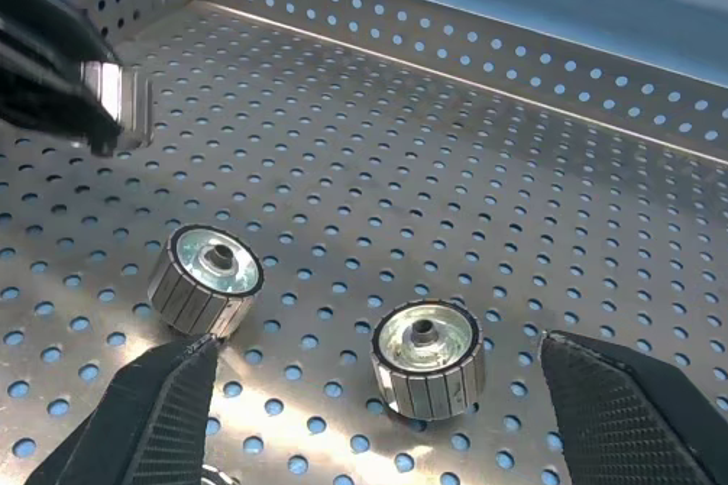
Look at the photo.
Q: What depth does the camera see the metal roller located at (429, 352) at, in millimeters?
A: 194mm
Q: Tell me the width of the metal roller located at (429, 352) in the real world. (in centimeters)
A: 3.6cm
